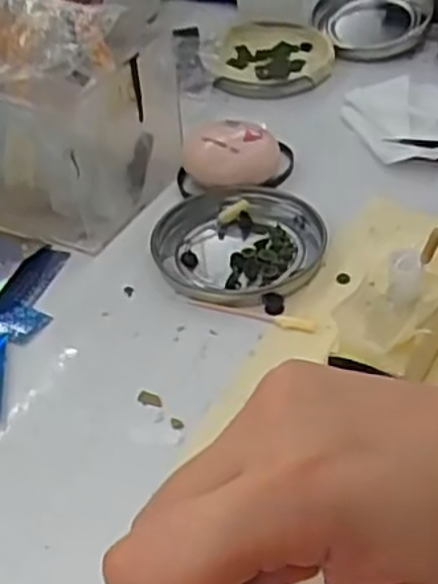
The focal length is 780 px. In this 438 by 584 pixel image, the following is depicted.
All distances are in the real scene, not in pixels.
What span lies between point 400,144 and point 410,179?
0.069ft

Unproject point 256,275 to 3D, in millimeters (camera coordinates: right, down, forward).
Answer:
(17, -7, 361)

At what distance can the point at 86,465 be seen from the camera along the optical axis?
28.9cm

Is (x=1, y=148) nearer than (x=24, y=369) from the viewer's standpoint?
No

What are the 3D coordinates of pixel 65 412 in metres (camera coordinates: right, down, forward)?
(-0.059, 0.048, 0.311)

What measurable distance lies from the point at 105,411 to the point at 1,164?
13.4 centimetres

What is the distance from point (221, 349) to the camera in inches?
13.01

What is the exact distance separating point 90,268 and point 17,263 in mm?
32

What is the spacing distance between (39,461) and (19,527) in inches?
1.10

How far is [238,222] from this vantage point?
394 millimetres

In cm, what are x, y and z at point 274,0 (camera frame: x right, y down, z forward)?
(3.9, -19.0, 55.7)

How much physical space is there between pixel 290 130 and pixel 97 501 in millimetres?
258

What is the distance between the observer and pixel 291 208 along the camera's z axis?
1.289 ft

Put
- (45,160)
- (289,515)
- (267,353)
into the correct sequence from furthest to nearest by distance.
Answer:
1. (45,160)
2. (267,353)
3. (289,515)

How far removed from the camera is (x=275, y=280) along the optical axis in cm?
35.7

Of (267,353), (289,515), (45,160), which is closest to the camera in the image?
(289,515)

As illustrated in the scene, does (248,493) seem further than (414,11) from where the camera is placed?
No

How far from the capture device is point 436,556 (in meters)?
0.165

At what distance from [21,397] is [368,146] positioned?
0.233 metres

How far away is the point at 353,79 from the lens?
498 mm

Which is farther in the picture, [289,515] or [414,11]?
[414,11]

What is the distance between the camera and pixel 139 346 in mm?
338

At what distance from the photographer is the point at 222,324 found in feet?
1.120
